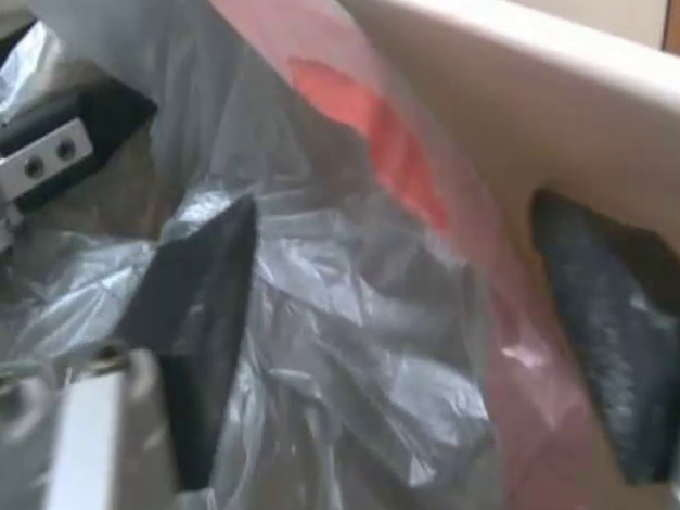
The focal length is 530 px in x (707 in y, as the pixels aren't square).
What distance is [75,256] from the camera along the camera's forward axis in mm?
183

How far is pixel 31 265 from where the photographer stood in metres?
0.181

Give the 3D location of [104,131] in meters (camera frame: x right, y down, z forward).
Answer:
(-0.081, -0.032, 0.180)

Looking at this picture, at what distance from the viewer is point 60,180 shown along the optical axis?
6.91 inches

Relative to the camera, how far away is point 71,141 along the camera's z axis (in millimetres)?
175

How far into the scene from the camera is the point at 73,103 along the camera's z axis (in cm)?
17.1

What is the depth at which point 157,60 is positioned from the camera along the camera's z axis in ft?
0.548

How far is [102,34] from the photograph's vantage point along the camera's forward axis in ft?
0.533

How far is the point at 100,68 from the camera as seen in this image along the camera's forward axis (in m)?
0.175

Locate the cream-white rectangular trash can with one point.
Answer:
(608,100)

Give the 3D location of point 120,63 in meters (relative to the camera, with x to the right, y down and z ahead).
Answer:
(-0.071, -0.047, 0.169)
